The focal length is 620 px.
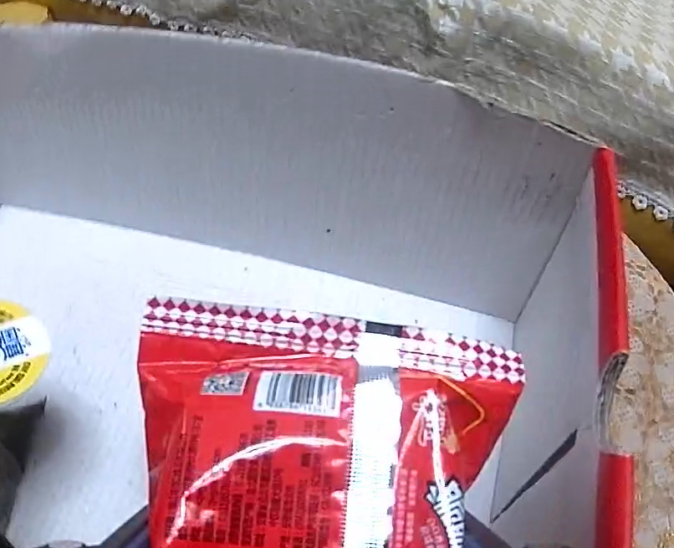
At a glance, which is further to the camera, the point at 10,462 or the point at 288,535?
the point at 10,462

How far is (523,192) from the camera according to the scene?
22.7 centimetres

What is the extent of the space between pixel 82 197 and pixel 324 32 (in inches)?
24.76

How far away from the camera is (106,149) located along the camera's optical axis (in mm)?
260

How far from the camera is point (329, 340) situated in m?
0.139

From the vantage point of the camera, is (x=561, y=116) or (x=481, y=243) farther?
(x=561, y=116)

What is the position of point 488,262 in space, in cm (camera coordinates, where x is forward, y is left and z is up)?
(25.7, -6.4, 0.6)

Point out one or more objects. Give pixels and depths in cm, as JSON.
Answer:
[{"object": "red snack bag", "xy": [304, 473], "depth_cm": 12.0}]

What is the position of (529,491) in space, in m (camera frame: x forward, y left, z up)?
(0.179, -0.061, -0.066)

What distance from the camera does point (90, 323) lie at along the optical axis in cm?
25.6

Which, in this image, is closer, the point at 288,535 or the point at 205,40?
the point at 288,535

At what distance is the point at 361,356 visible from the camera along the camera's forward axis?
13.7cm

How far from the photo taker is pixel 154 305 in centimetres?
14.2

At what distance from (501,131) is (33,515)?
0.717 feet

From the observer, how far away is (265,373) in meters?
0.133

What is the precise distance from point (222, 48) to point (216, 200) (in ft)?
0.245

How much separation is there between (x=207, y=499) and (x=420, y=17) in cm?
75.2

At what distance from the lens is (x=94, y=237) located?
11.37 inches
